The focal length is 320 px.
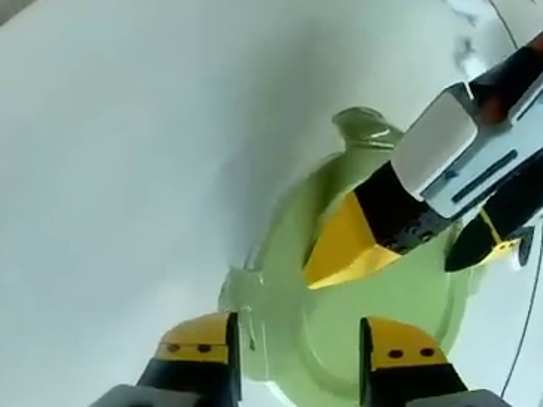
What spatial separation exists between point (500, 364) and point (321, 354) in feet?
1.469

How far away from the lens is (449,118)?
0.253 ft

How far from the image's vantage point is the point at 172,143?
7.44 inches

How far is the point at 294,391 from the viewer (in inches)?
5.05

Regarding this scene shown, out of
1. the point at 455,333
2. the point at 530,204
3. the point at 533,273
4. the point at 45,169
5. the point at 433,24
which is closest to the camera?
the point at 530,204

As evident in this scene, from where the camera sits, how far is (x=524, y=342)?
411 mm

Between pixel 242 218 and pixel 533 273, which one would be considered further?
pixel 533 273

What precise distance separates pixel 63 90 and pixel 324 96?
196mm

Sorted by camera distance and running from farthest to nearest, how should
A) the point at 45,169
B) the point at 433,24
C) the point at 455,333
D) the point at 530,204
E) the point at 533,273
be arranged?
the point at 533,273 → the point at 433,24 → the point at 455,333 → the point at 45,169 → the point at 530,204

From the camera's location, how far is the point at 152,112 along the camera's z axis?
0.604 feet

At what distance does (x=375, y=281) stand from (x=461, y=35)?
43.6cm

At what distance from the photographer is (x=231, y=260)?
0.659 feet

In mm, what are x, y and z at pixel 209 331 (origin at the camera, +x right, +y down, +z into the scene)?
(-21, 42, 96)

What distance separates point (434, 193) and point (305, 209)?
64mm

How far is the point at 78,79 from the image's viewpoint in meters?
0.162

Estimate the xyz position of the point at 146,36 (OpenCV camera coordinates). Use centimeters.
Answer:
(-8.9, -11.0, 18.2)

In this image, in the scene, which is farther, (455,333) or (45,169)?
(455,333)

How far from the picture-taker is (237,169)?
0.207 metres

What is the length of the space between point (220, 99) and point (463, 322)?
357 mm

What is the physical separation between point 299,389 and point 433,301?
0.354 feet

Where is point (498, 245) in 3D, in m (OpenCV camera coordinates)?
(0.123, 0.027, 0.141)

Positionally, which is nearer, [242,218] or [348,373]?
[348,373]

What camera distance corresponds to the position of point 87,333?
15.6 cm
